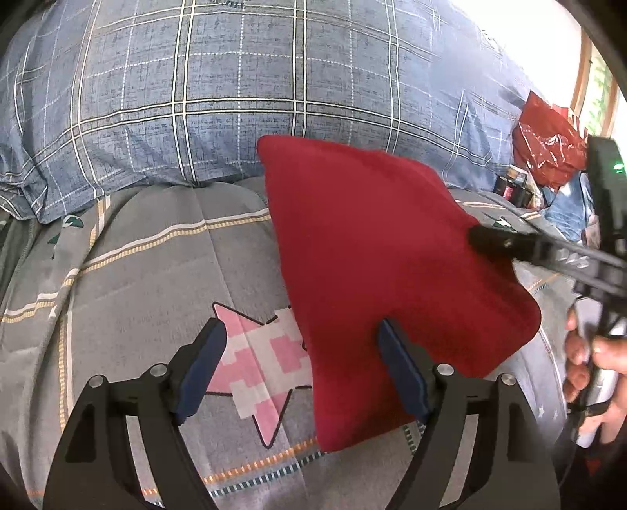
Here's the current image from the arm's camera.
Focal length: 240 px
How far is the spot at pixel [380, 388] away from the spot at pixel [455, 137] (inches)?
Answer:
The vector from the spot at pixel [380, 388] to the spot at pixel [455, 137] has a length of 17.9 inches.
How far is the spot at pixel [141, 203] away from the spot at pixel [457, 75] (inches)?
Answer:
The vector from the spot at pixel [141, 203] to the spot at pixel [457, 75] has a length of 22.0 inches.
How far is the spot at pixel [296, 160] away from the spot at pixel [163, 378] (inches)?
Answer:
The vector from the spot at pixel [296, 160] to the spot at pixel [163, 378] has a length of 6.8 inches.
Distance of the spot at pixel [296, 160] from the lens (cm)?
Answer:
The distance between the lens and the spot at pixel [296, 160] is 18.3 centimeters.
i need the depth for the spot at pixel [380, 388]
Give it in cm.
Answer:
From where the picture was taken, the spot at pixel [380, 388] is about 10.0 centimeters away.
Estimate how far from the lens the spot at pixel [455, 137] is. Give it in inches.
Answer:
The spot at pixel [455, 137] is at a depth of 13.7 inches.
